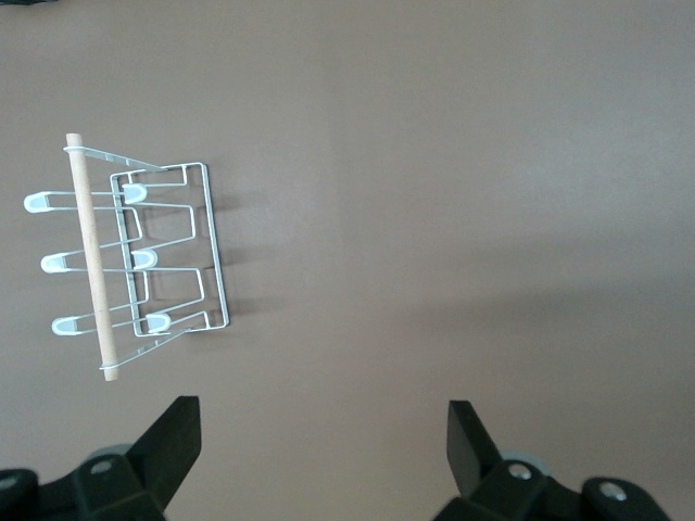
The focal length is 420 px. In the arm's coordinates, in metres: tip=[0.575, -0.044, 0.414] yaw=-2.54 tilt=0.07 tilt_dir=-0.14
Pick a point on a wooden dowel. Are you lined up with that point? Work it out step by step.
Wooden dowel: at (78, 162)
Where the gripper would land: (359, 298)
Gap right in the image ≈ -0.267 m
Gap up in the image ≈ 0.158 m
Image right, in the arm's axes = (cos(yaw), sin(yaw)) = (cos(-2.54), sin(-2.54)) = (-0.824, -0.566)
Image up, in the arm's axes = (-sin(yaw), cos(yaw)) = (0.566, -0.824)
Move = gap right × image right + gap up × image up = -0.267 × (-0.824, -0.566) + 0.158 × (0.566, -0.824) = (0.309, 0.021) m
New position = tip + move = (0.575, -0.044) + (0.309, 0.021) = (0.884, -0.023) m
Distance to move = √(0.309² + 0.021²) = 0.310 m
Lined up (within 0.02 m)? 0.310 ≥ 0.02, so no
